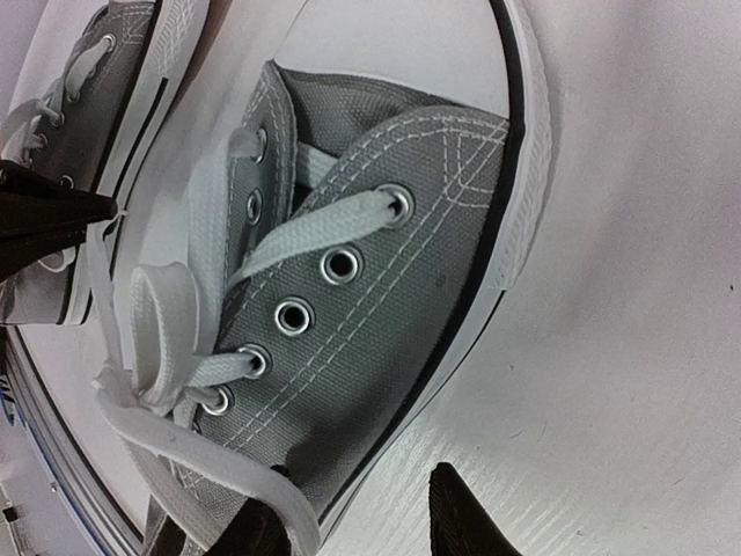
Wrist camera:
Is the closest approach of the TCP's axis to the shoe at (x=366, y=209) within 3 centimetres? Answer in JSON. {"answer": false}
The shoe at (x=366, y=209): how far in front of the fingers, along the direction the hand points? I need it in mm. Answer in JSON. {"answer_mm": 16}
